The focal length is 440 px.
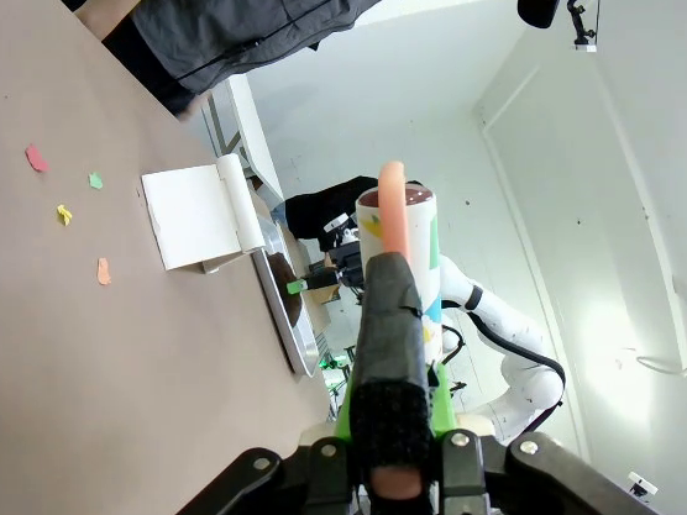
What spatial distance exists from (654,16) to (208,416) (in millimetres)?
2344

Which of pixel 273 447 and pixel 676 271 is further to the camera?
pixel 676 271

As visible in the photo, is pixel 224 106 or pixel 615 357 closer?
pixel 224 106

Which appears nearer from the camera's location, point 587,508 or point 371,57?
point 587,508

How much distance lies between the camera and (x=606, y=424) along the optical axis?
10.385ft

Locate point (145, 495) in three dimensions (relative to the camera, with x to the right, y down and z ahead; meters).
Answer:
(-0.132, 0.153, 0.242)

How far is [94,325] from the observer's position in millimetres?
266

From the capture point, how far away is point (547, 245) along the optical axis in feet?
11.819

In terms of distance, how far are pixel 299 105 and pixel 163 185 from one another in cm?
334.9

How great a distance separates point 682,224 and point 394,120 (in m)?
2.886

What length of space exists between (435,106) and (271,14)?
145.01 inches

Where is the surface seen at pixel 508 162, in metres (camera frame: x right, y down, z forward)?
(1.547, -0.914, 3.957)

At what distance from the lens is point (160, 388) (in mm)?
324

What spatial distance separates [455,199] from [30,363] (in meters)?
4.312

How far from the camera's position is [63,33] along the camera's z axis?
303 mm

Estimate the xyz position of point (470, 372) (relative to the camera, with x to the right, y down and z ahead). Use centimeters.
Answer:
(117.2, 106.4, 392.6)

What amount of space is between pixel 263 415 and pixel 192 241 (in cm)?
26.3

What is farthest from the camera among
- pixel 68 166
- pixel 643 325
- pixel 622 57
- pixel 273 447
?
pixel 643 325

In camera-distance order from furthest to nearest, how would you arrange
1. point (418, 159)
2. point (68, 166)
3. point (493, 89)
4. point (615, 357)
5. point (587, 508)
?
point (418, 159)
point (493, 89)
point (615, 357)
point (68, 166)
point (587, 508)

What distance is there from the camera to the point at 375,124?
13.630ft

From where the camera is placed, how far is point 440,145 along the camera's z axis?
14.181ft

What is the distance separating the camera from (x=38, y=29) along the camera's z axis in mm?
261

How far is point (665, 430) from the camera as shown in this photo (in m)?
2.281
